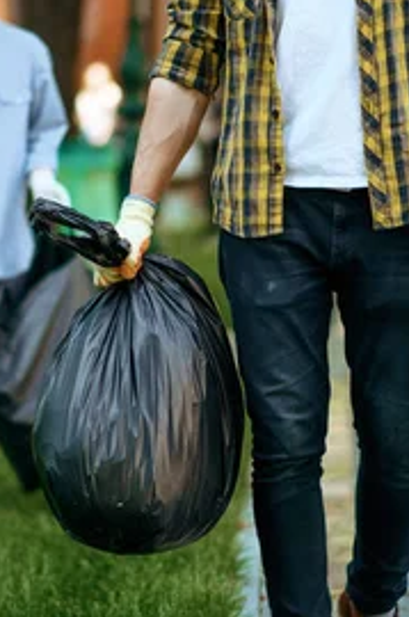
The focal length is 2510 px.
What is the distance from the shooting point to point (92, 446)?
16.3 feet

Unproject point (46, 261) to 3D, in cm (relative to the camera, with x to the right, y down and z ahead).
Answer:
(-50, -15, 801)

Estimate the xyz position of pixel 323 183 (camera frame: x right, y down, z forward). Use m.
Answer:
(0.24, -0.25, 5.10)

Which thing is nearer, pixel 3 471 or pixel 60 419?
pixel 60 419

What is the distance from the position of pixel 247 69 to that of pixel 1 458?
4.69m

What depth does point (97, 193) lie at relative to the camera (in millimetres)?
16590

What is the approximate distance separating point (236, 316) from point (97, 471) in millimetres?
506

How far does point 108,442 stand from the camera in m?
4.96

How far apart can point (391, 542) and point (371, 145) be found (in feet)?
2.97

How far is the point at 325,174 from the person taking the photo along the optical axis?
5.11m

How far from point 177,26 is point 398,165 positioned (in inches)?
22.4

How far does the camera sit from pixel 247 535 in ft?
25.2

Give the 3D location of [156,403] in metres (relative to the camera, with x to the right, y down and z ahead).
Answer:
(-0.10, 0.19, 4.99)

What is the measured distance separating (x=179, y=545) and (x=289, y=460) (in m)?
0.29

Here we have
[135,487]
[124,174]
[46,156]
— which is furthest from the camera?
[124,174]

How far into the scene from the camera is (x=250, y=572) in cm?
709

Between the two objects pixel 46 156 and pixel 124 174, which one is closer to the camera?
pixel 46 156

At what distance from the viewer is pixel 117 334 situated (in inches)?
200

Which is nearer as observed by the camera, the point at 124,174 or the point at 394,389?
the point at 394,389

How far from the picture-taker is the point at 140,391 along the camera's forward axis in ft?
16.4

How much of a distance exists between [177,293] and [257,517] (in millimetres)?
508

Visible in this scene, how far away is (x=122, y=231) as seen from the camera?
5.15 meters

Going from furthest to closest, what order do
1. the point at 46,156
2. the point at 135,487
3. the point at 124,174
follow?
1. the point at 124,174
2. the point at 46,156
3. the point at 135,487
